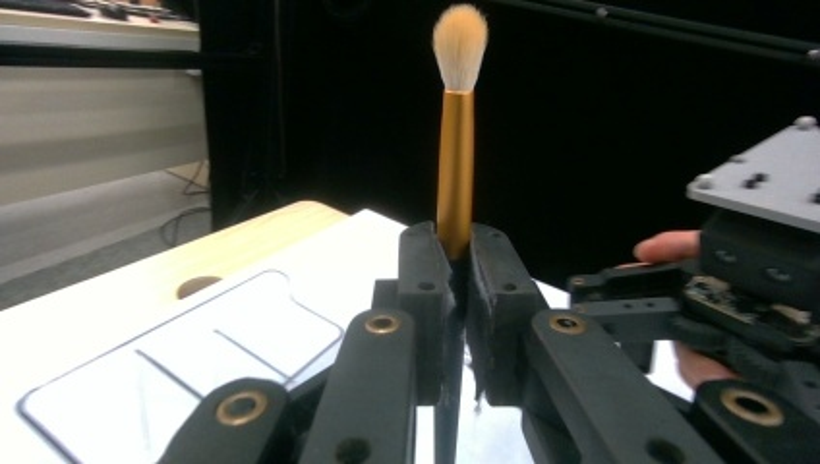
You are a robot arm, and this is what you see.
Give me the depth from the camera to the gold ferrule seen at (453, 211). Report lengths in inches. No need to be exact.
That's 4 in.
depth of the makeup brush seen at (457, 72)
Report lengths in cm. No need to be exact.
The depth is 9 cm.
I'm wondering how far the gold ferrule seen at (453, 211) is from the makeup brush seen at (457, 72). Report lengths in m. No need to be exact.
I'd say 0.03 m.
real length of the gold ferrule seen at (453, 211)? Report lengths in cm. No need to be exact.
Estimated 4 cm.
